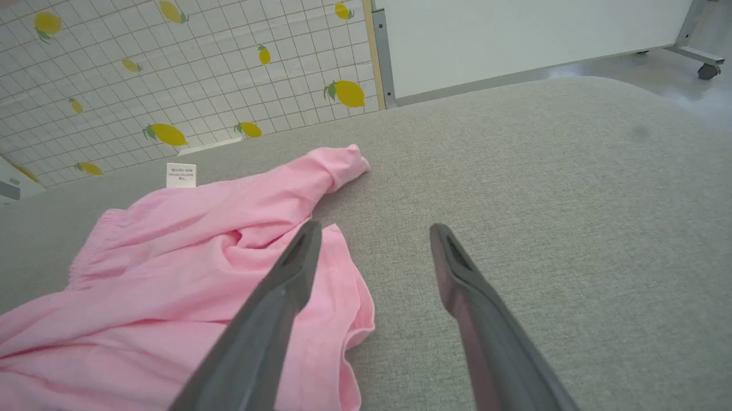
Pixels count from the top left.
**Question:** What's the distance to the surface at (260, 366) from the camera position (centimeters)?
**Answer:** 6 centimeters

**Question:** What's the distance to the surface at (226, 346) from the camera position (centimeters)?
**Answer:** 6 centimeters

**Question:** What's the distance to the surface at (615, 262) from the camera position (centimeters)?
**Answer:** 17 centimeters

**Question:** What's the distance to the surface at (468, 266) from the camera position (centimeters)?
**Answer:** 9 centimeters

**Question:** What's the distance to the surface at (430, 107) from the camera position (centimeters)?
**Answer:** 38 centimeters

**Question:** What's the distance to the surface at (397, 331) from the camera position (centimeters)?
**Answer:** 17 centimeters

